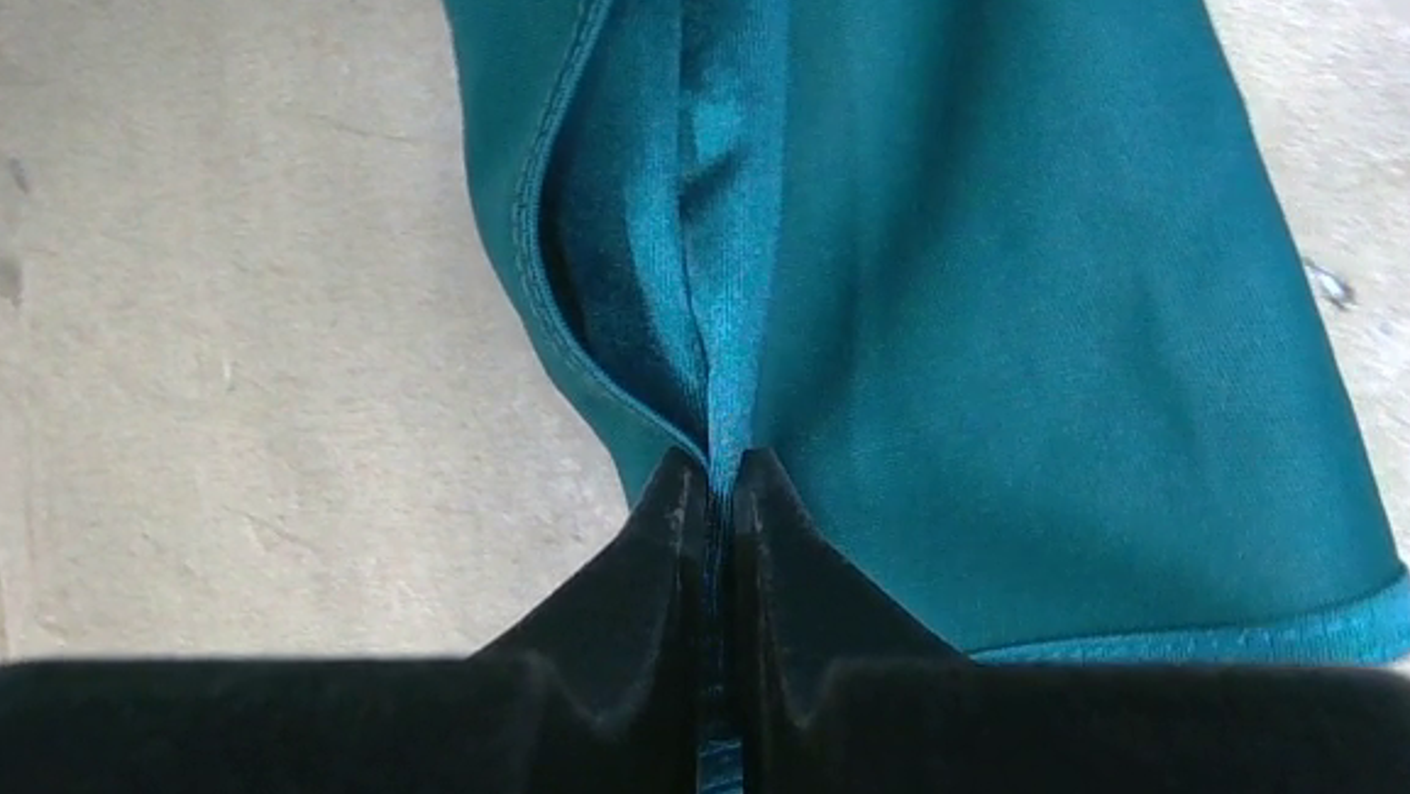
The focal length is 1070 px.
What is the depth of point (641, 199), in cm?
14.8
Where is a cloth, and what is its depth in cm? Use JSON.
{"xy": [885, 235], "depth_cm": 15.5}
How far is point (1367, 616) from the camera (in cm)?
14.5
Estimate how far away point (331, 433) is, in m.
0.183
